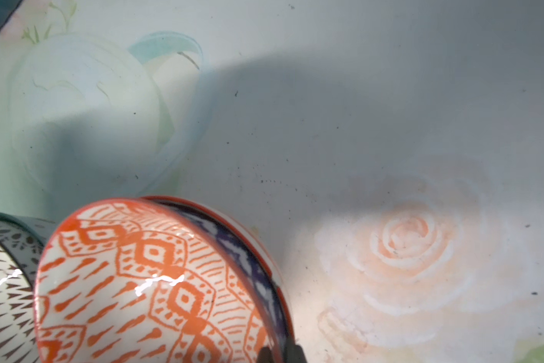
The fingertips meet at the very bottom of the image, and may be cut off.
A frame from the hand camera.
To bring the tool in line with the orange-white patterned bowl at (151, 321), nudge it left.
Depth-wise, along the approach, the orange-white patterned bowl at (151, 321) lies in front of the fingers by 2.8 cm.
